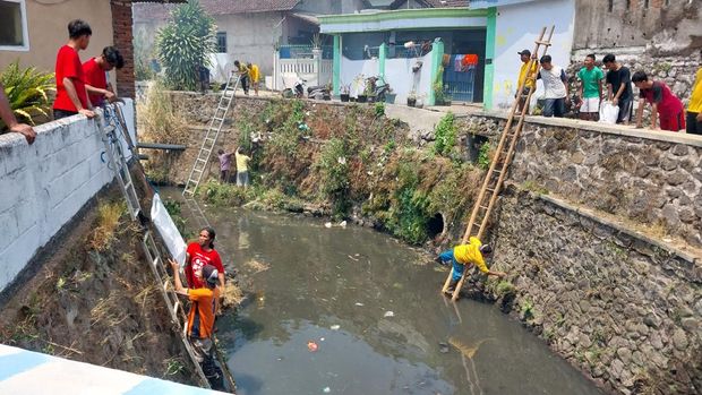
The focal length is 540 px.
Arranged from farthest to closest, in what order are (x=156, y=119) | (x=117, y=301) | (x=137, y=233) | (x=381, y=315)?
(x=156, y=119) > (x=381, y=315) > (x=137, y=233) > (x=117, y=301)

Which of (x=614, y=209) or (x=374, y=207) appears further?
(x=374, y=207)

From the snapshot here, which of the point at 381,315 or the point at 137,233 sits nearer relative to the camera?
the point at 137,233

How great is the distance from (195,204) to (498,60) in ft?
34.7

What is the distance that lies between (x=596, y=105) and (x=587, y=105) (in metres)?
0.16

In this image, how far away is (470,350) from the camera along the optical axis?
888cm

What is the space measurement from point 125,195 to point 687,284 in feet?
21.3

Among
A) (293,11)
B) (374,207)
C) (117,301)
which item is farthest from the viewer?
(293,11)

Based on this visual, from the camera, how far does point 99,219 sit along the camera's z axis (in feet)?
18.7

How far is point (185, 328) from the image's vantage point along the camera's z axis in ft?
19.8

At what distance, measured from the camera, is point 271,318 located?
959cm

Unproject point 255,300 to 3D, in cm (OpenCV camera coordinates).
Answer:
(-180, 194, 1023)

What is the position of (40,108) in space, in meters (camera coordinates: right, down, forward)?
(-3.55, -1.02, 6.23)

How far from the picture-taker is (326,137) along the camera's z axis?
1703cm

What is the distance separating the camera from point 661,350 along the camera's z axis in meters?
6.67

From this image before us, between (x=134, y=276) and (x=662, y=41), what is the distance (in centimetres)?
1143

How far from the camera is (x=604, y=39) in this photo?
13.2 metres

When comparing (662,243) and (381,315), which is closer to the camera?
(662,243)

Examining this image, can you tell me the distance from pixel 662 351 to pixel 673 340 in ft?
0.73

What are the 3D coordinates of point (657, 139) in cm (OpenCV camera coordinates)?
(410, -77, 729)

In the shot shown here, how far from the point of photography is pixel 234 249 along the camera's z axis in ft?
43.7

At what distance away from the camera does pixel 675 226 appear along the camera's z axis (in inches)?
272

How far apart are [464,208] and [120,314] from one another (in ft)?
26.9
